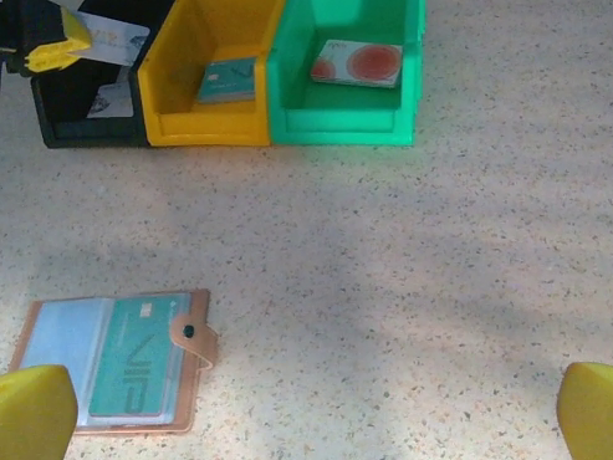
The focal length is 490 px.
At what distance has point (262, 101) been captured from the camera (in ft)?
1.332

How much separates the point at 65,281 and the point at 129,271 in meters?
0.062

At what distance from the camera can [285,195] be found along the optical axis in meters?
0.422

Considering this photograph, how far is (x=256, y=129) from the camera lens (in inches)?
16.44

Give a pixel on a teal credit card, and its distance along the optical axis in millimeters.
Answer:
[138,359], 358 millimeters

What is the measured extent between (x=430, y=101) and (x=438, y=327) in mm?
215

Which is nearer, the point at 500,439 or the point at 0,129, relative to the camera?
the point at 500,439

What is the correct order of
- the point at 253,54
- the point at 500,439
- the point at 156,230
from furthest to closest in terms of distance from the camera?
the point at 253,54 > the point at 156,230 > the point at 500,439

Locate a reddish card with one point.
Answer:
(358, 64)

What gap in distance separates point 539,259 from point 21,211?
470mm

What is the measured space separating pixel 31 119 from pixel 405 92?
441 mm

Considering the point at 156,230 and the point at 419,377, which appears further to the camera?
the point at 156,230

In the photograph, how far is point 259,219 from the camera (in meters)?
0.414

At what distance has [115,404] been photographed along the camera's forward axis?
13.58 inches

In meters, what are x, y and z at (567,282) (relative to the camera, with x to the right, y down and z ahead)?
(0.178, 0.036, 0.330)

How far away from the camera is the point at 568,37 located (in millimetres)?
447

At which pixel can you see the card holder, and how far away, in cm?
[113,363], 36.1 cm

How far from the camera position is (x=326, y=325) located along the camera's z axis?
1.156 feet

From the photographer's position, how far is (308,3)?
47.2cm

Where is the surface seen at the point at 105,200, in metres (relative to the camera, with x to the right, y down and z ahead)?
(-0.193, -0.028, 0.465)
